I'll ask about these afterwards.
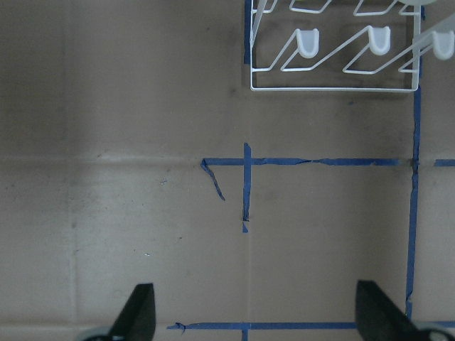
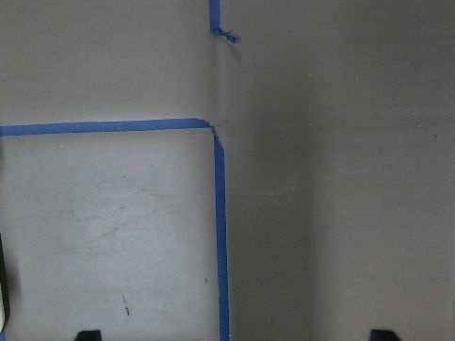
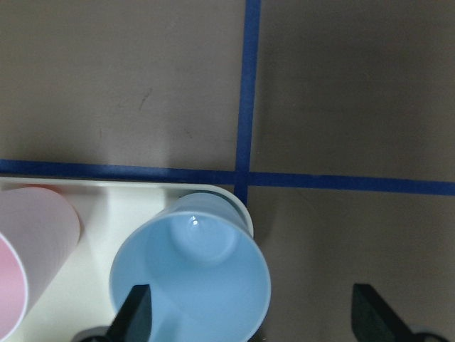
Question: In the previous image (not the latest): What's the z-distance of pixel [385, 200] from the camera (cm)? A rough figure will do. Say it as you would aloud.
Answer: Forty-five centimetres

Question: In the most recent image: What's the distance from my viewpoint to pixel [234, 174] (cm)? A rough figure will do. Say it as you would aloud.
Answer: Twenty-three centimetres

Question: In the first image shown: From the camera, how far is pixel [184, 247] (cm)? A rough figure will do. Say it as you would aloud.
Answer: Forty-seven centimetres

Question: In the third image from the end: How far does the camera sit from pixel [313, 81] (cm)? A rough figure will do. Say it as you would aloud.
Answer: Forty-six centimetres

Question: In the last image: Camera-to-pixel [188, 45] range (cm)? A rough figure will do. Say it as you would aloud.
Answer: Twenty-two centimetres

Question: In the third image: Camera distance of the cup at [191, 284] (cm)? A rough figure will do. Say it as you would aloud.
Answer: Twenty-two centimetres

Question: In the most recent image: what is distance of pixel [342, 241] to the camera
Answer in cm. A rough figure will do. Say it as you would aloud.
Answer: Twenty-four centimetres

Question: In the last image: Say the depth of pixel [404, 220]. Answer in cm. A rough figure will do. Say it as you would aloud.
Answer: Twenty-four centimetres

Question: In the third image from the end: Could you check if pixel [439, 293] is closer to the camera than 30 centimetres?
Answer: No

